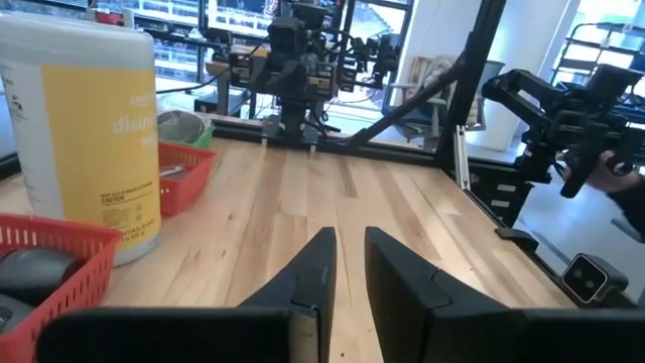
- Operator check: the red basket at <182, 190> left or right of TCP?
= left
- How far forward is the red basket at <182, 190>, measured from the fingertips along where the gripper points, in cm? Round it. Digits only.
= 28
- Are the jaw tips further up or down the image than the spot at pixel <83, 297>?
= up
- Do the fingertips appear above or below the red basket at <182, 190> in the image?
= below
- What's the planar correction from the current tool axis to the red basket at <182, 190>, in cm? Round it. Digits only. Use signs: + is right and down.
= [-19, 9]
